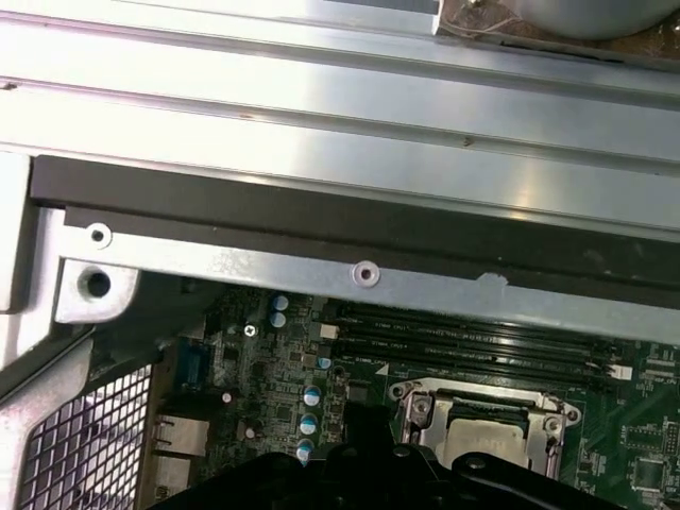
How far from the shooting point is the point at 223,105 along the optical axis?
25.2 cm

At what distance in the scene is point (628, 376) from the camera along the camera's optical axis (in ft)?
0.67

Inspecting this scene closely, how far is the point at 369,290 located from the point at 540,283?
0.03 m

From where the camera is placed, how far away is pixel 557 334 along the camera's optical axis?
0.22 metres

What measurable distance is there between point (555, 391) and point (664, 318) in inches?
6.62

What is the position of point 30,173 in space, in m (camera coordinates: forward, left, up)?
(0.077, 0.057, 0.016)

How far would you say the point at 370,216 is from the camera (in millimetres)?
76

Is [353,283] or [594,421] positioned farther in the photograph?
[594,421]

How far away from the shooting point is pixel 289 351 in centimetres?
22.5

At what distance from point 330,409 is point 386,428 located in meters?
0.10

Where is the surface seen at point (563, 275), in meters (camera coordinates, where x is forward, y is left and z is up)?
(0.076, -0.041, -0.003)

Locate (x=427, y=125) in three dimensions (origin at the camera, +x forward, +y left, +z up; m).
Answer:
(0.253, -0.054, 0.080)

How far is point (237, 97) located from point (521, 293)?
223 millimetres

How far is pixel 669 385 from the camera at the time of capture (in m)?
0.22

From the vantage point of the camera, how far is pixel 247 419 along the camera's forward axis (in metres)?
0.22

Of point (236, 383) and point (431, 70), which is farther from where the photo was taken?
point (431, 70)

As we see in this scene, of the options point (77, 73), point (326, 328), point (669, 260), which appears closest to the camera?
point (669, 260)

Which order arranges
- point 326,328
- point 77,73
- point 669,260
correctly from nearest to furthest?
point 669,260 < point 326,328 < point 77,73

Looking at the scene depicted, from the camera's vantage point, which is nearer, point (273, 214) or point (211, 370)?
point (273, 214)

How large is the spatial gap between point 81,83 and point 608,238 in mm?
286

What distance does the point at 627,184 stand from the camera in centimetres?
25.1

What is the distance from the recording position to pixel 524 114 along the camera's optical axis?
0.25m

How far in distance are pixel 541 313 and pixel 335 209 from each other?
0.138ft
